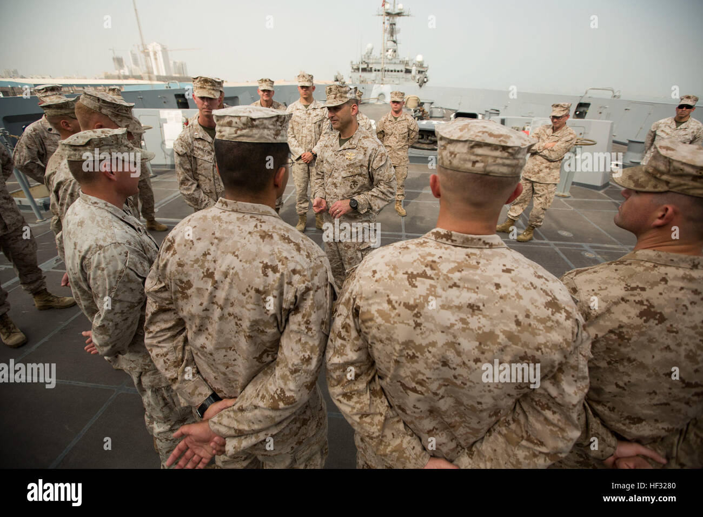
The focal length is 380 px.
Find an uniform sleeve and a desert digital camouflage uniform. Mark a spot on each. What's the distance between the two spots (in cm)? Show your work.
Uniform sleeve: at (366, 389), depth ≈ 90.8 cm
Desert digital camouflage uniform: at (245, 320), depth ≈ 92.1 cm
Offset across the image ≈ 33.5 cm
Depth offset = 92.1 - 90.8 = 1.3 cm
Straight-line distance = sqrt(offset across the image^2 + depth offset^2) = sqrt(33.5^2 + 1.3^2) = 33.5 cm
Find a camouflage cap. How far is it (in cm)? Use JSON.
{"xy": [482, 147], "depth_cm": 75.7}
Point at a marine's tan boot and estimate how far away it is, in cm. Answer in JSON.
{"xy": [52, 301], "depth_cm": 233.0}
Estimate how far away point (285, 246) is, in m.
0.903
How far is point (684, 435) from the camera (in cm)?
99.0
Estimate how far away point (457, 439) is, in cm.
93.6
